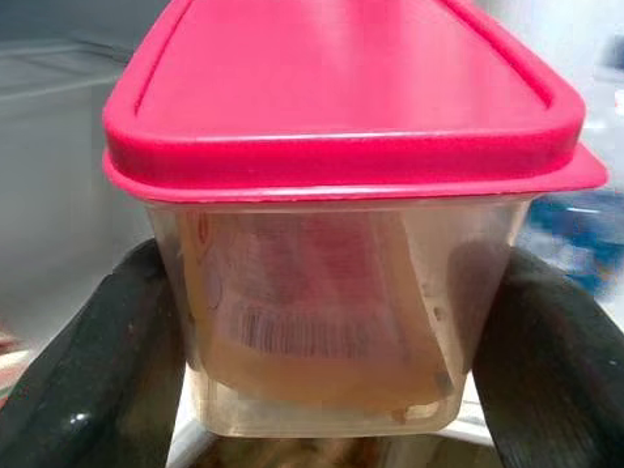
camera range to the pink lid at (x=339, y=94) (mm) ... 70
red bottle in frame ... 0
